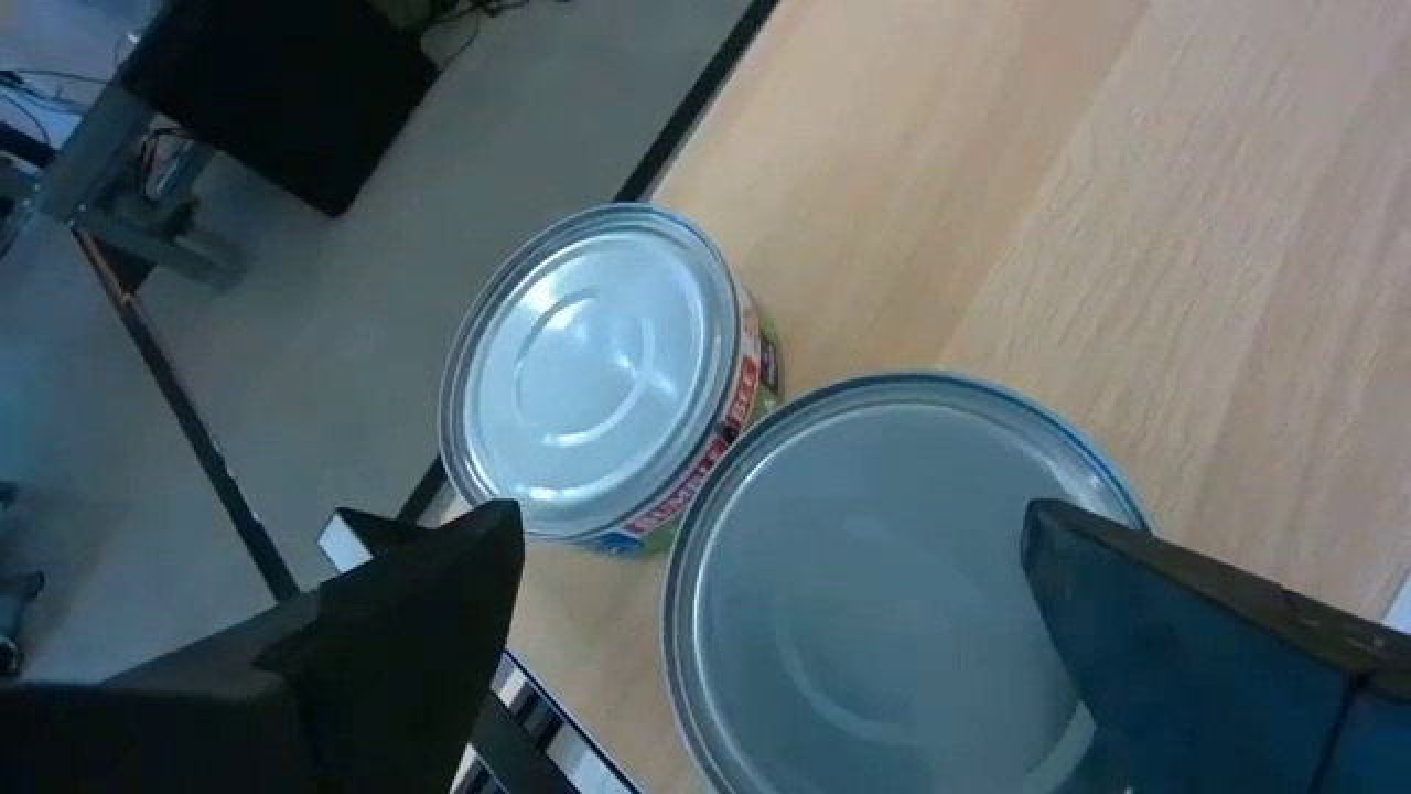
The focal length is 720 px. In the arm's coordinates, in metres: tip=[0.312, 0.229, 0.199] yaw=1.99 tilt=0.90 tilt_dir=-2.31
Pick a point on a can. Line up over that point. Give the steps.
Can: at (609, 378)
Where the gripper would land: (816, 553)
Error right in the image: about -0.042 m
Error up in the image: about 0.043 m
Image right, in the arm's axes = (cos(yaw), sin(yaw)) = (cos(1.99), sin(1.99)) = (-0.407, 0.913)
Image up, in the arm's axes = (-sin(yaw), cos(yaw)) = (-0.913, -0.407)
Move = error right * image right + error up * image up = -0.042 * (-0.407, 0.913) + 0.043 * (-0.913, -0.407) = (-0.022, -0.056) m
Target = tip + move = (0.312, 0.229) + (-0.022, -0.056) = (0.290, 0.173) m
Length of the move = sqrt((-0.022)^2 + (-0.056)^2) = 0.060 m
Lined up already (within 0.02 m)? 0.060 >= 0.02, so no
